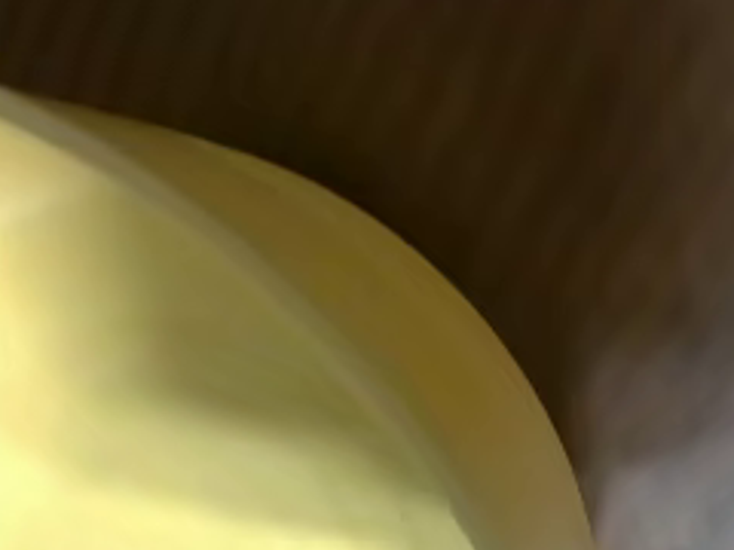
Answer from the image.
**Question:** dist the yellow bowl @ (77,432) to pixel (32,239) (cm)?
**Answer:** 2.4 centimetres

**Question:** Please identify which of pixel (396,249) and the yellow bowl @ (77,432) is nearest the camera.
**Answer:** Pixel (396,249)

**Question:** What's the camera depth reading for pixel (729,435) (cm)?
**Answer:** 10.4 centimetres

